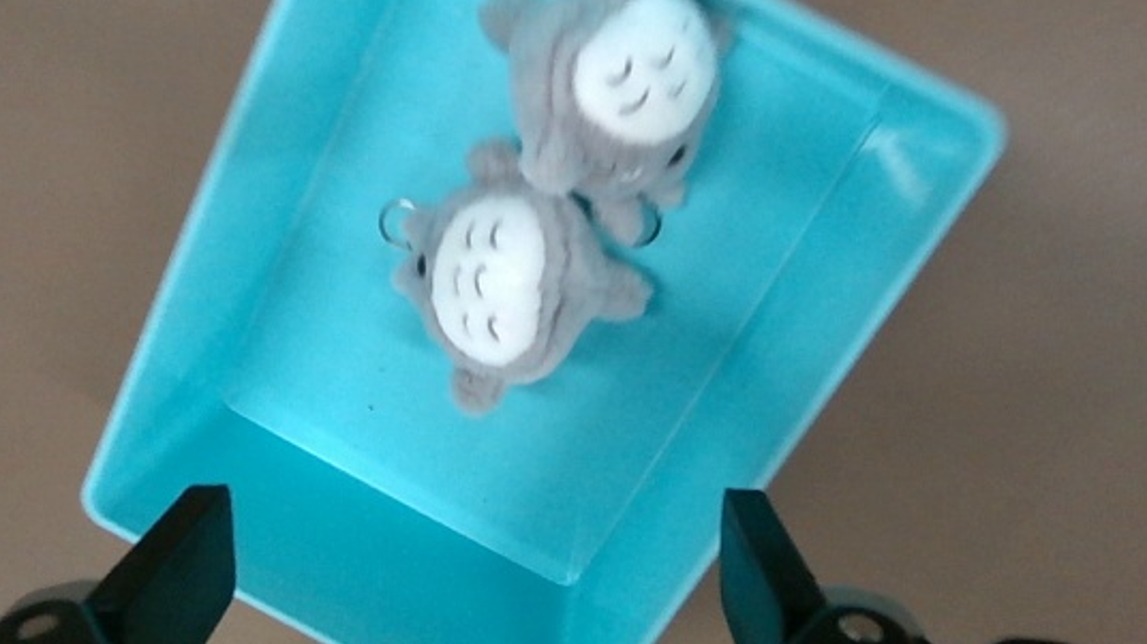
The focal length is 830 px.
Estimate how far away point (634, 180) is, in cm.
33.3
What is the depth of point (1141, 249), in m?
0.37
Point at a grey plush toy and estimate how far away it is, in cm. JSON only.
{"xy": [506, 277], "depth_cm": 33.7}
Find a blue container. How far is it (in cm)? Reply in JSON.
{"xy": [506, 557], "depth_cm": 44.8}
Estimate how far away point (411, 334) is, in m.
0.42
